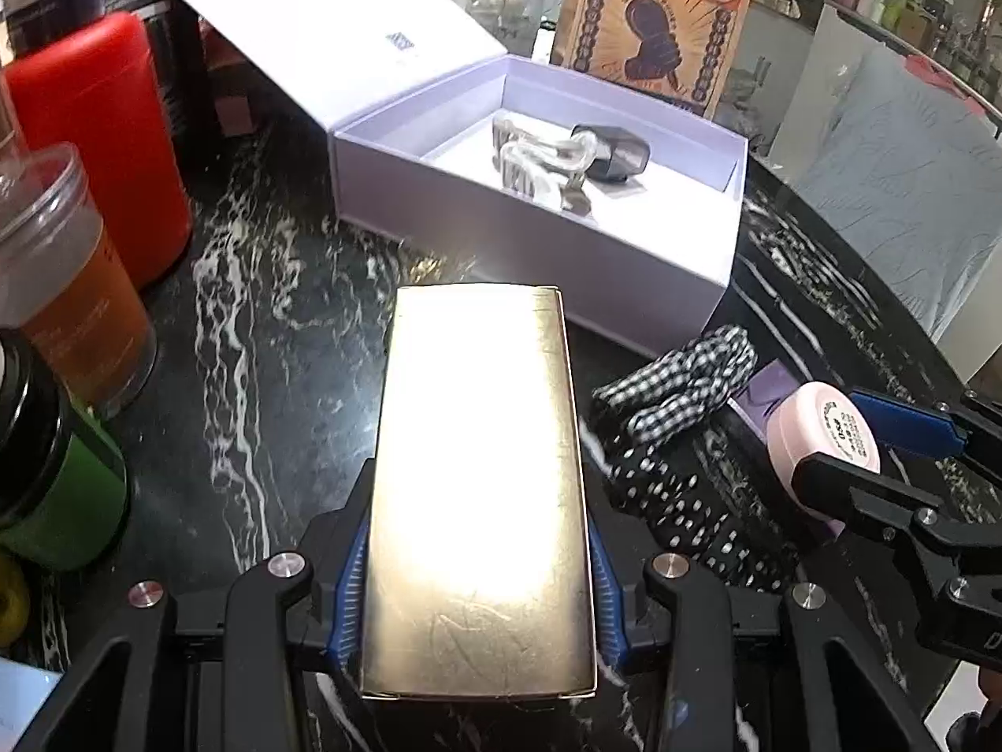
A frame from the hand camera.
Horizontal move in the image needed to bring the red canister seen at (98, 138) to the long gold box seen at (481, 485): right.
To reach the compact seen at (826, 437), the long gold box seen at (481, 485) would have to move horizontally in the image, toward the right.
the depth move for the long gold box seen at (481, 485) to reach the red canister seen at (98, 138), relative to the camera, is farther
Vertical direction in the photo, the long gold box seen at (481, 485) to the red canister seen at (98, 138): up.
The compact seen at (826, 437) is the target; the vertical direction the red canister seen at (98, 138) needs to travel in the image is down.
